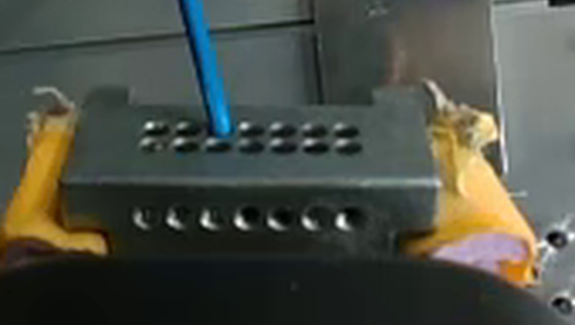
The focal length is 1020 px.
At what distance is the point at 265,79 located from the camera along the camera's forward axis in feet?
1.063

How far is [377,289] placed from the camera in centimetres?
8.7

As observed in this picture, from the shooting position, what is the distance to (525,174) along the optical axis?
32.2 cm

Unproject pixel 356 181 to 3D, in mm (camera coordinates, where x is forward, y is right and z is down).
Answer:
(113, 8, 2)

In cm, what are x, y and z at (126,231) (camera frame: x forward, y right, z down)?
(11.5, -1.8, 0.8)

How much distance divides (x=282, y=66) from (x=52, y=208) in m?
0.211

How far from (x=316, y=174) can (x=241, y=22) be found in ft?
0.699

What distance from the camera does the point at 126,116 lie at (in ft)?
0.404

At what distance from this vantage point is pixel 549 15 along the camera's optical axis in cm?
31.3

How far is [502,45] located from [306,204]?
0.215 meters

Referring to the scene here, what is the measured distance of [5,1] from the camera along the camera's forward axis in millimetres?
324

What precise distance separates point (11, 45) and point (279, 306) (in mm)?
261

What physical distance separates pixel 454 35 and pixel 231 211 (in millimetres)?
212

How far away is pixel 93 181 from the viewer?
112mm

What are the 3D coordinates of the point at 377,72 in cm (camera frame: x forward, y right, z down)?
(31.7, 2.8, -2.8)

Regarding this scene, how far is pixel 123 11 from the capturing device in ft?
1.061

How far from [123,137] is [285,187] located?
0.83 inches

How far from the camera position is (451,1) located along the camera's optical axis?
0.311 meters
